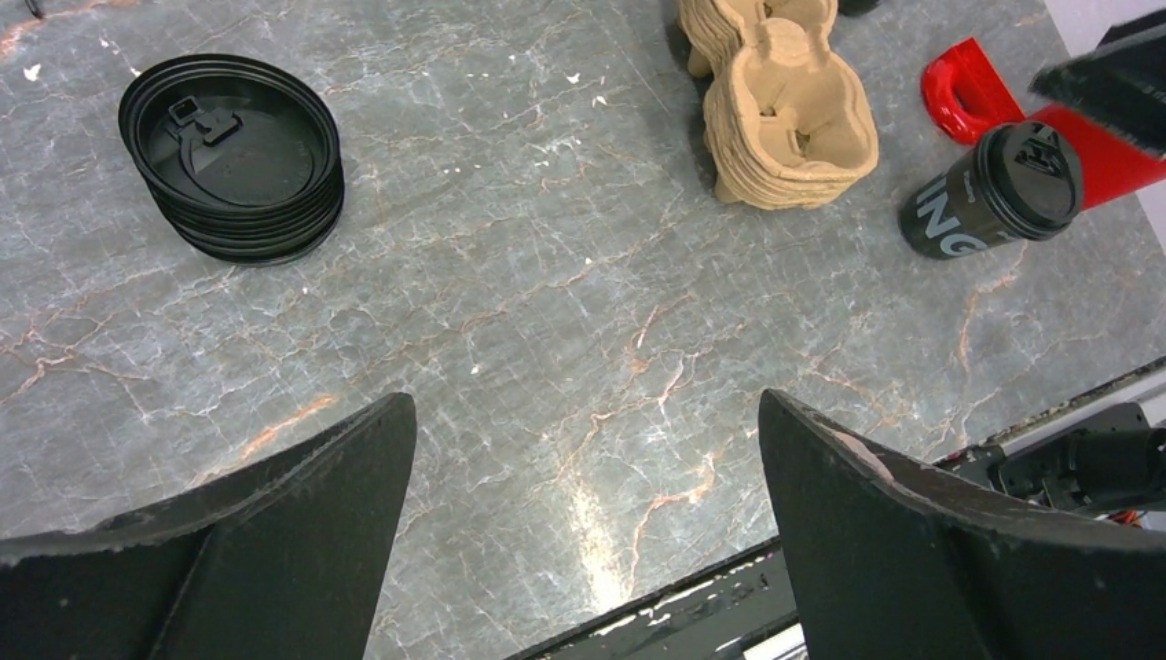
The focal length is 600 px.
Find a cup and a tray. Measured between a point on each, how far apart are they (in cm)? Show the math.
Cup: pixel (997, 193), depth: about 41.0 cm
Tray: pixel (784, 117), depth: about 43.9 cm
Offset across the image: about 15.3 cm
Depth offset = 43.9 - 41.0 = 2.9 cm
Total distance = sqrt(offset across the image^2 + depth offset^2) = sqrt(15.3^2 + 2.9^2) = 15.6 cm
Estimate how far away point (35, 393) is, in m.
0.290
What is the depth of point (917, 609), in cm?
7.7
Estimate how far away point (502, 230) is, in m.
0.389
